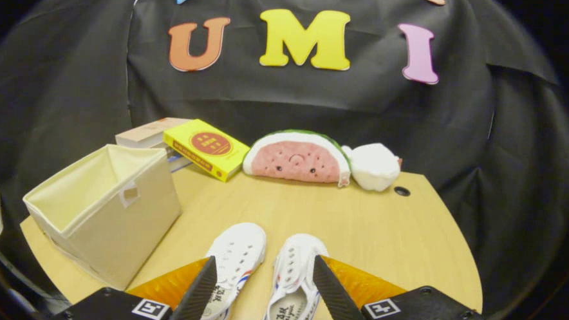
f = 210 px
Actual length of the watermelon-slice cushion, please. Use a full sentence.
The longest side of the watermelon-slice cushion is approximately 26.4 centimeters.

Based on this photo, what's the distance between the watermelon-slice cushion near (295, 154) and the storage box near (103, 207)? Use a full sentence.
The Euclidean distance from the watermelon-slice cushion near (295, 154) to the storage box near (103, 207) measures 44.8 centimeters.

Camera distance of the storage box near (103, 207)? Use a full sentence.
By my estimate, the storage box near (103, 207) is 18.5 centimeters from the camera.

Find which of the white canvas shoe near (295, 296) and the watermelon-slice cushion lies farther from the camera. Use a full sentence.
Checking the white canvas shoe near (295, 296) against the watermelon-slice cushion, the farther from the camera turns out to be the watermelon-slice cushion.

